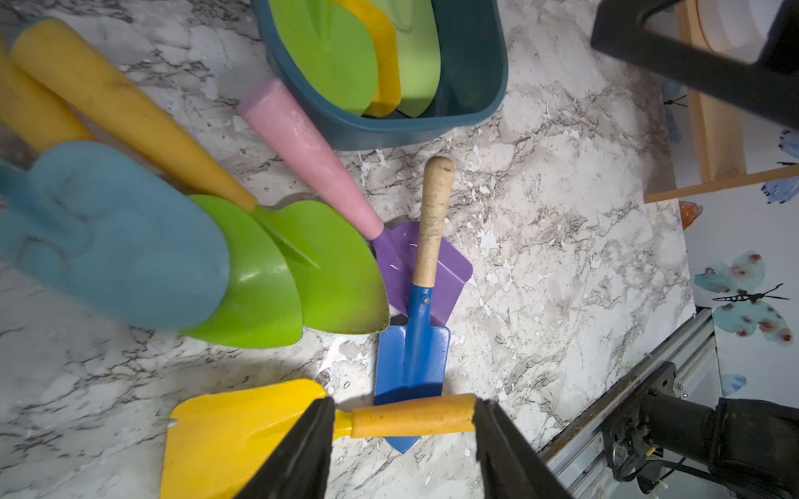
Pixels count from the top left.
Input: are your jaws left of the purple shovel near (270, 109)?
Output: No
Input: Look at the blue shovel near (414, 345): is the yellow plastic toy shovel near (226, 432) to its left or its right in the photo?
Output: left
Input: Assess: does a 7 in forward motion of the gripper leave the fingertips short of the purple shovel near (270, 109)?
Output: No
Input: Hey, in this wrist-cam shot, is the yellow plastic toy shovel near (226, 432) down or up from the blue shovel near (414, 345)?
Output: down
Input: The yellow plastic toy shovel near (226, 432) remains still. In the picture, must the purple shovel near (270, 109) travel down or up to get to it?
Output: down
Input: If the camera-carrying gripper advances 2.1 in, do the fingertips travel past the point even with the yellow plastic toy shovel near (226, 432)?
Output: Yes
